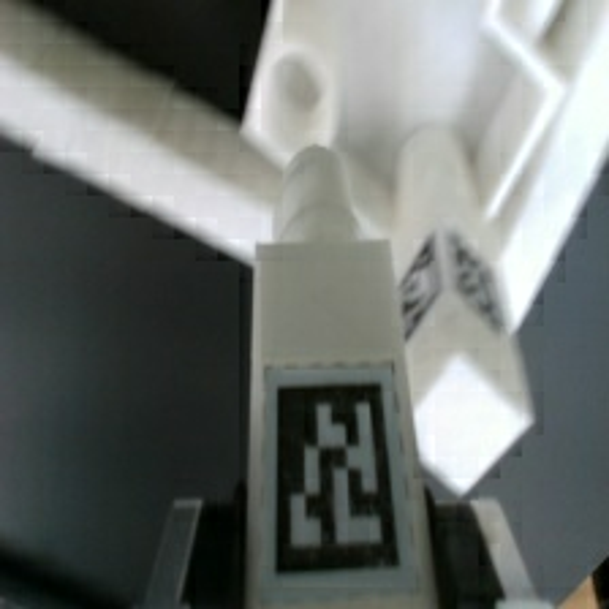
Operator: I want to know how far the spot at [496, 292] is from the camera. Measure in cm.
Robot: about 16.3 cm
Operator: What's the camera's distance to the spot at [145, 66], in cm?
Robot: about 20.7 cm
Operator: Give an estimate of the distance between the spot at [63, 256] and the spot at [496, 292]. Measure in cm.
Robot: about 24.0 cm
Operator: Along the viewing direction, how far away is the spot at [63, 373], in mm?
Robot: about 306 mm
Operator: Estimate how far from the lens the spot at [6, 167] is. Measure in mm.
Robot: about 239 mm
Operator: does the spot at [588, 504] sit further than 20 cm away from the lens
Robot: yes
